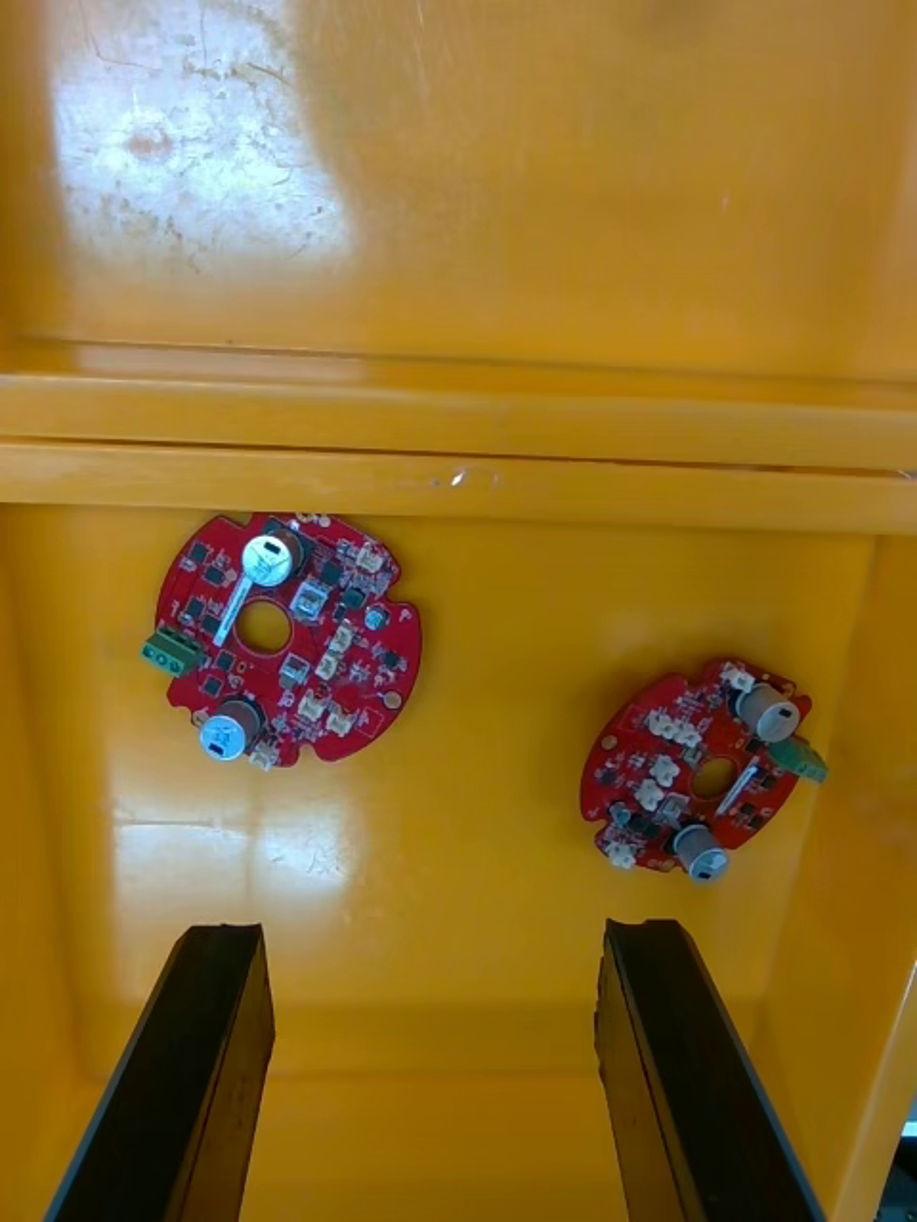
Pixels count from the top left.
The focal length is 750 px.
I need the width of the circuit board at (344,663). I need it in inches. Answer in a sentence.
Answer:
The circuit board at (344,663) is approximately 3.6in in width.
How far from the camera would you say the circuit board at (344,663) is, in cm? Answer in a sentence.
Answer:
Relative to the camera, the circuit board at (344,663) sits at a depth of 25.4cm.
